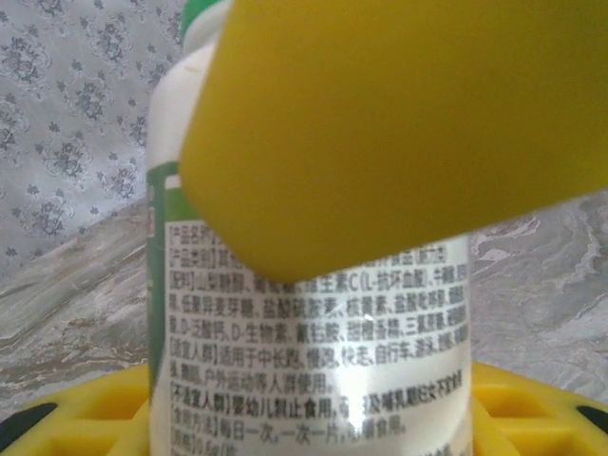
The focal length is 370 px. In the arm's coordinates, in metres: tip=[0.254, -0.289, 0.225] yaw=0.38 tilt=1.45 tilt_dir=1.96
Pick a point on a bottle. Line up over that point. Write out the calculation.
Bottle: pixel (349, 361)
Going straight down, the gripper lands: below the image
Gap right in the image ≈ 0.008 m
Gap up in the image ≈ -0.031 m (measured in the arm's xy plane; from this camera angle, the point appears above the landing spot)
Image right, in the arm's axes = (cos(yaw), sin(yaw)) = (cos(0.38), sin(0.38)) = (0.929, 0.371)
Image up, in the arm's axes = (-sin(yaw), cos(yaw)) = (-0.371, 0.929)
Move = gap right × image right + gap up × image up = 0.008 × (0.929, 0.371) + (-0.031) × (-0.371, 0.929) = (0.019, -0.026) m
Goal = tip + move = (0.254, -0.289) + (0.019, -0.026) = (0.273, -0.315) m
Length of the move = √(0.019² + (-0.026)²) = 0.032 m
Lined up already (within 0.02 m)? 0.032 ≥ 0.02, so no
